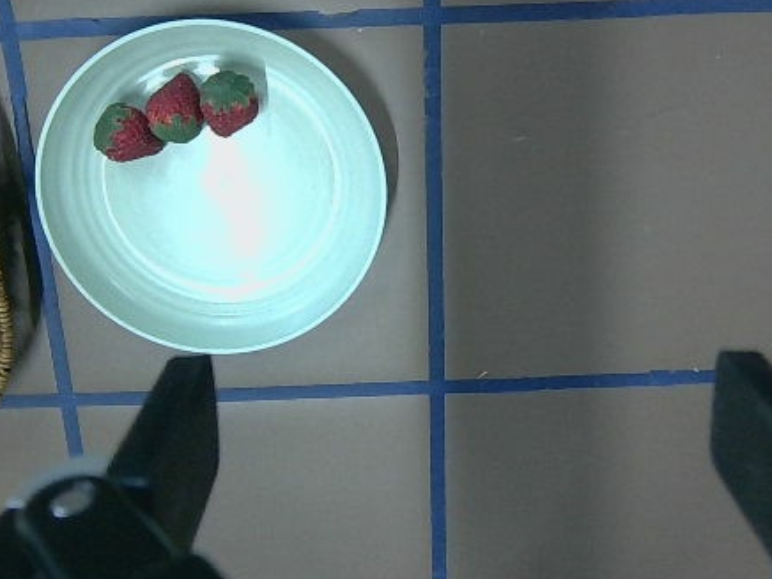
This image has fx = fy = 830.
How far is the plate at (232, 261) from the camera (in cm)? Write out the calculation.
Real span ≈ 19.8 cm
Opposite edges: (36, 186), (386, 186)
Span in the image = 386 - 36 = 350 px
Distance = focal length * real span / span in the image = 830 * 19.8 / 350 = 47.0 cm
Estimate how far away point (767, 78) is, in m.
0.476
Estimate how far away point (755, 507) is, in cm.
12.6
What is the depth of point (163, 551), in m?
0.084
